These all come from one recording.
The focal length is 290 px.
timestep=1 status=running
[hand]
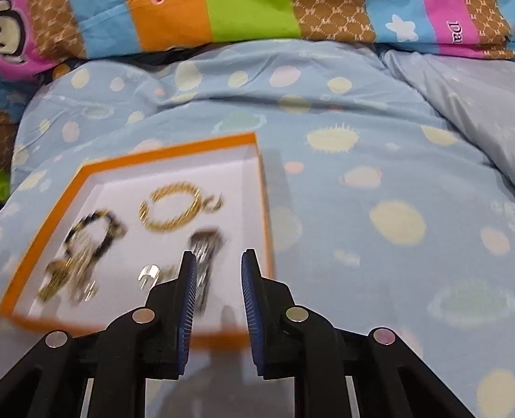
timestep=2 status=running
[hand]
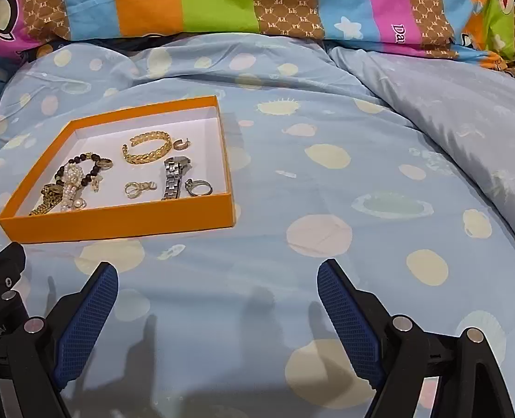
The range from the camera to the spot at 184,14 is 0.45 meters.
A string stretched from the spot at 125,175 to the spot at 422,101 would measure 0.39 meters.
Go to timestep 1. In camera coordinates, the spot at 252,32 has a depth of 0.41 meters.
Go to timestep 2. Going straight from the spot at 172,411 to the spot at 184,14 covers 0.59 meters.
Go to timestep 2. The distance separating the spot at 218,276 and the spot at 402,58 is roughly 0.63 meters.
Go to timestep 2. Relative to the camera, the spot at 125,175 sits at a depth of 0.27 meters.
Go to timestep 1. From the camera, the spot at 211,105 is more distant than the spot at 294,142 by 0.06 meters.
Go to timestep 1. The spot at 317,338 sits 0.07 meters from the camera.
